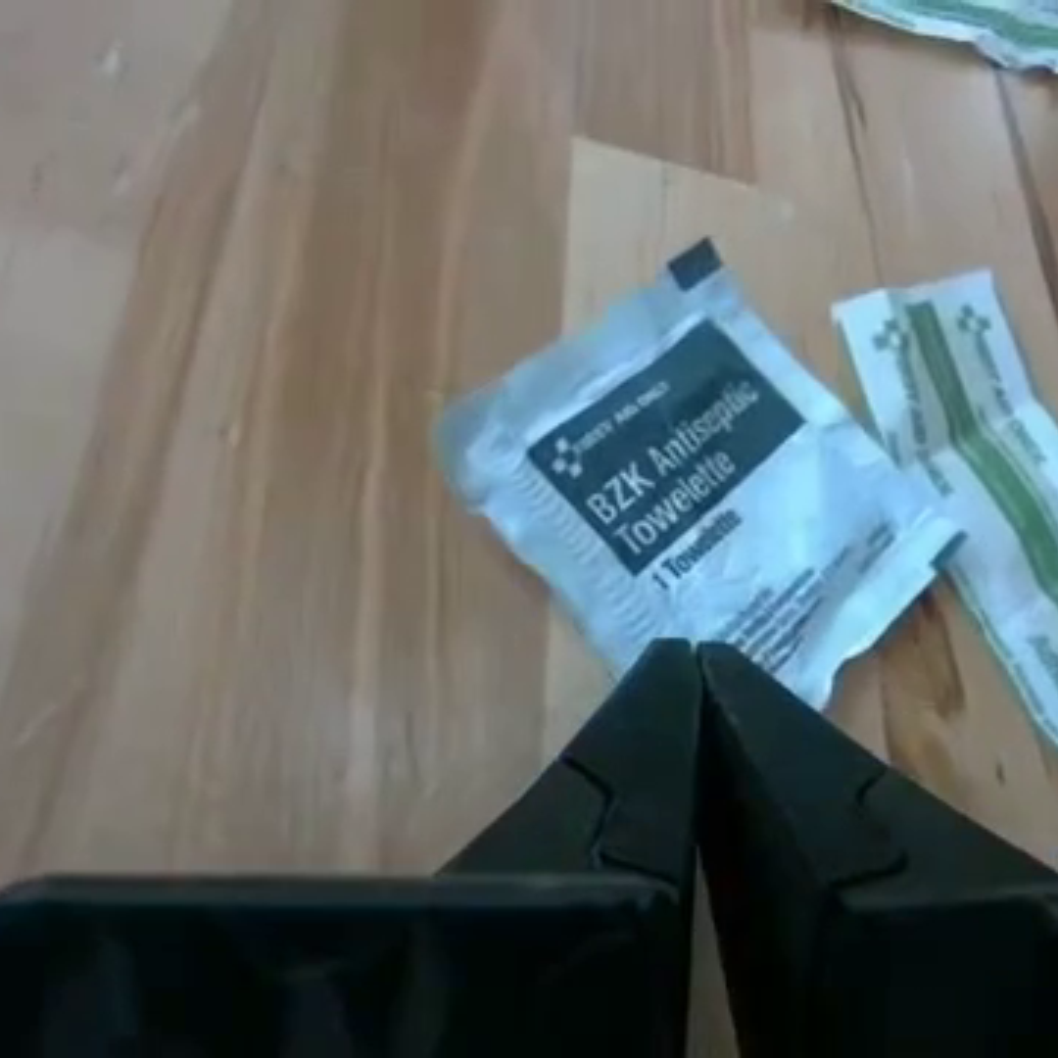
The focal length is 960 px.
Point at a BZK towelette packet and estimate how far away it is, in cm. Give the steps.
Position in the image: (683, 501)
Edges: (557, 344), (845, 662)
Size in pixels = √((845 − 557)² + (662 − 344)²) = 429 px
Actual size ≈ 5.6 cm
Depth = focal length × actual size / size in pixels = 960 × 5.6 / 429 = 12.5 cm
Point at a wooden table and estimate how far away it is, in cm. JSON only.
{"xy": [113, 442], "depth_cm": 10.4}
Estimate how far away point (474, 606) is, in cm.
10.9
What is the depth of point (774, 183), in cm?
15.5
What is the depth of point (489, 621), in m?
0.109
